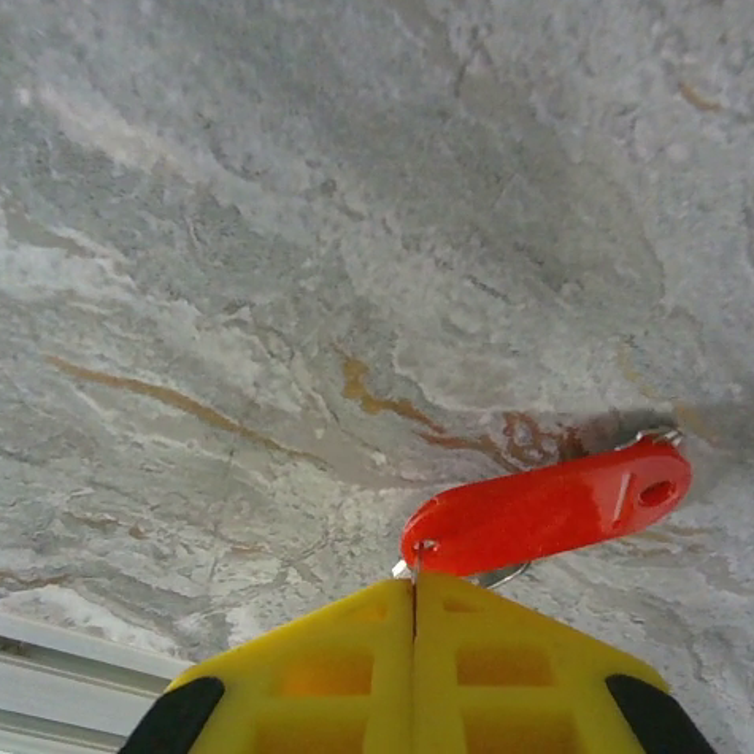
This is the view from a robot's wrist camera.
how big is the red tag lengthwise
Measure in inches. Digits only.

1.9

